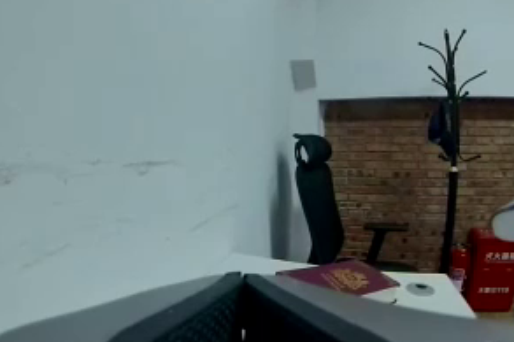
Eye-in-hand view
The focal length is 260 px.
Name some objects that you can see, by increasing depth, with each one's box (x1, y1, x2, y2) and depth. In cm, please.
dark red book: [277, 261, 398, 295]; 52.3 cm
black coat rack: [419, 30, 486, 274]; 123.8 cm
black office chair: [293, 135, 418, 272]; 124.6 cm
red fire extinguisher: [449, 244, 470, 293]; 142.5 cm

